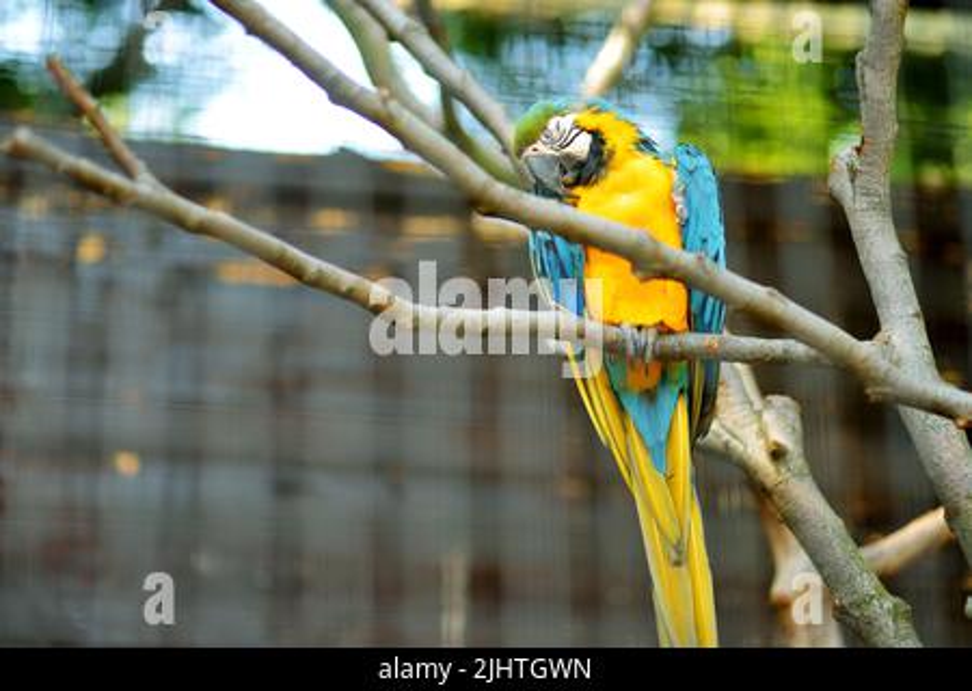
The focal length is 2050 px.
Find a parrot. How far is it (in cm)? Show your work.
Position in the image: (644, 312)
Edges: (597, 100), (696, 644)
Size in pixels = sqrt((696 - 597)**2 + (644 - 100)**2) = 553 px
Physical size ~ 74.0 cm
Depth = focal length * physical size / size in pixels = 2050 * 74.0 / 553 = 274.3 cm
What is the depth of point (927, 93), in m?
3.644
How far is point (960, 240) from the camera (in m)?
3.632
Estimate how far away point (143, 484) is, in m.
3.274
